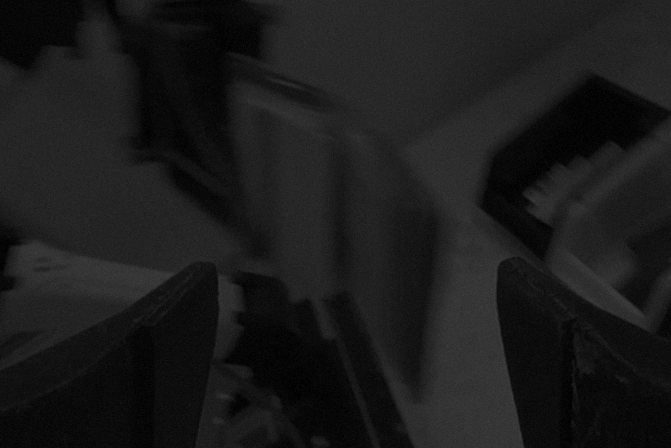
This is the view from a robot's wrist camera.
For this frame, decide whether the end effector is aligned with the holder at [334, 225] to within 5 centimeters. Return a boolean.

false

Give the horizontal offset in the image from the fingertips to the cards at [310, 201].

2.1 centimeters to the left

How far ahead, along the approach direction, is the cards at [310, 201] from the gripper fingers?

approx. 9.2 centimeters

